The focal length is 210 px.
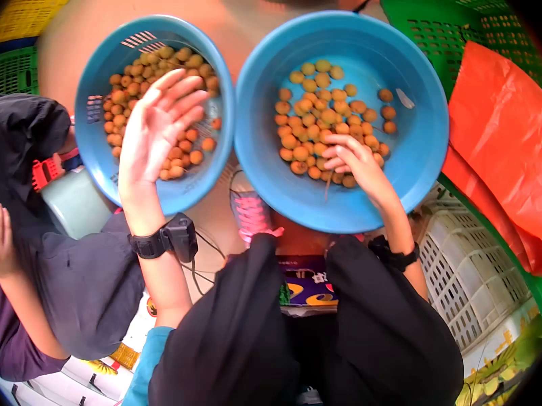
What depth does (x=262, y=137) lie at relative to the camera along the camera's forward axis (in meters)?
0.337

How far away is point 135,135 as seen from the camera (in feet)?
0.571

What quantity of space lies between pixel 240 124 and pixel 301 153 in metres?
0.137

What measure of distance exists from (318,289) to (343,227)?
0.587ft

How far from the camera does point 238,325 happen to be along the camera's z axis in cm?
15.3

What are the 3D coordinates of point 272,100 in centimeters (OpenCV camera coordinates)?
(0.4, -18.1, 33.7)

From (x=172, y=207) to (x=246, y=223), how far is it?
15.3 centimetres

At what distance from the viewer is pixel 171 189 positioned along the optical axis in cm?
39.4

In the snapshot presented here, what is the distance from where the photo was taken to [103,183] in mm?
348

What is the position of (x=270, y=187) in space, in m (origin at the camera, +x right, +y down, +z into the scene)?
(0.000, -0.024, 0.330)

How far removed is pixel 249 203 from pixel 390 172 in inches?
11.60

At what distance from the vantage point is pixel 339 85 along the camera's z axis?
1.082 ft

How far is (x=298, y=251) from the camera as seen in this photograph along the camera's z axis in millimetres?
528

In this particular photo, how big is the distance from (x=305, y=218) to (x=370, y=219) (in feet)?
0.417

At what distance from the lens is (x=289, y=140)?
0.360m

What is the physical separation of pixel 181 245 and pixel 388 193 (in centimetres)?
28.6

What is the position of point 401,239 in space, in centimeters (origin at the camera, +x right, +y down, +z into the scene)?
(19.4, 5.3, 26.1)

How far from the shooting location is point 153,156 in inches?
8.50
